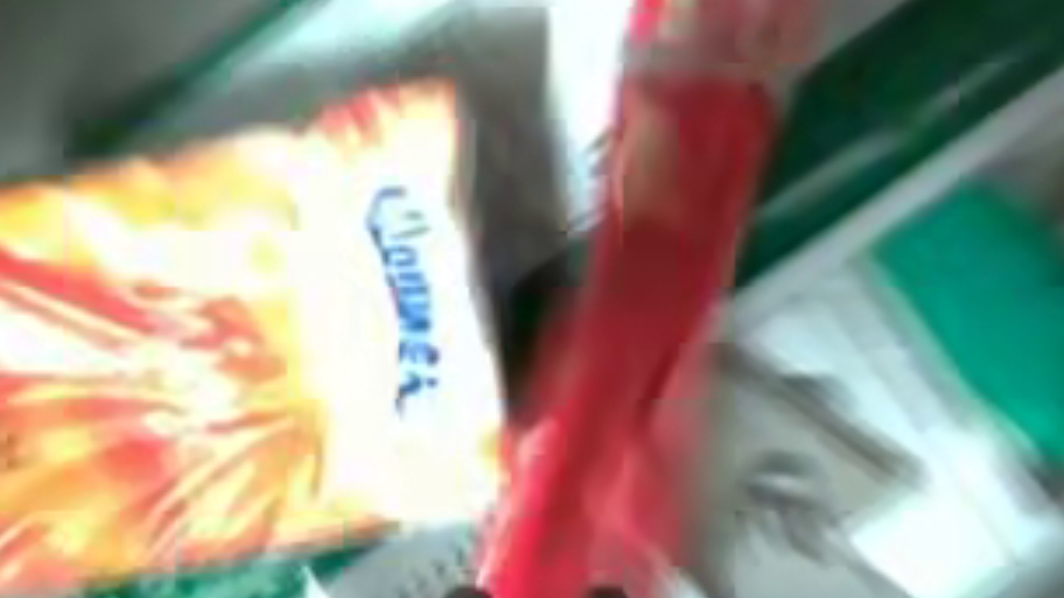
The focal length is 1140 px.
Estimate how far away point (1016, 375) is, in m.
0.159
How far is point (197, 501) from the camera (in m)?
0.137
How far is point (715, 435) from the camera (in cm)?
16.2
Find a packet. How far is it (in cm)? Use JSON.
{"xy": [204, 354], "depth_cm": 13.7}
